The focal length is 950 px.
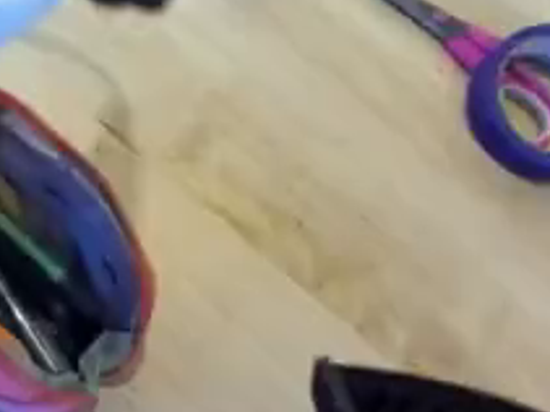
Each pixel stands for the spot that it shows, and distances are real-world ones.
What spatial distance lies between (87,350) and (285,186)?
0.174 metres

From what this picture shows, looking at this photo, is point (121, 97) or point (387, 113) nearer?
point (121, 97)

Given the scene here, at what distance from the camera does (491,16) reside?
704mm

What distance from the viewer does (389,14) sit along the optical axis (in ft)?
2.224

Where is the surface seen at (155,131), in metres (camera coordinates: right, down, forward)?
(-0.073, -0.045, 0.578)

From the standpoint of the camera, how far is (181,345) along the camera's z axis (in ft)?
1.717

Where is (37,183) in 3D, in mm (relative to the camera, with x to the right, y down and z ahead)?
(-113, -11, 450)

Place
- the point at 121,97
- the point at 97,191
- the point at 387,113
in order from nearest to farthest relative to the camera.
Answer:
the point at 97,191, the point at 121,97, the point at 387,113

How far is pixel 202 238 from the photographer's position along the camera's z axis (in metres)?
0.557

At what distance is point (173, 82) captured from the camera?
599 millimetres

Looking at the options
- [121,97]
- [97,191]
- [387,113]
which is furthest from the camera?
[387,113]

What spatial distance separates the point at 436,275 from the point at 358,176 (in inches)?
3.00

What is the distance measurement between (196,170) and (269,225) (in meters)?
0.054

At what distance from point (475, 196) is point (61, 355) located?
29.3cm

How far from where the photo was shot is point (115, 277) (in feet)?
1.499

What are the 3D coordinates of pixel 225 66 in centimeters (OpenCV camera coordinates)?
(-3.3, -8.7, 61.6)

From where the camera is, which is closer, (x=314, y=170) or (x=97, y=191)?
(x=97, y=191)

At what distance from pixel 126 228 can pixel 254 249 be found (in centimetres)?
14.1

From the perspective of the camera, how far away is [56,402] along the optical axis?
0.427 meters

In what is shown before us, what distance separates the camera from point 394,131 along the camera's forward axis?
2.083 ft

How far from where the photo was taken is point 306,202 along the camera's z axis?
1.939 ft

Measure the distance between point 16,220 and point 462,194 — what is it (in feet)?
0.938
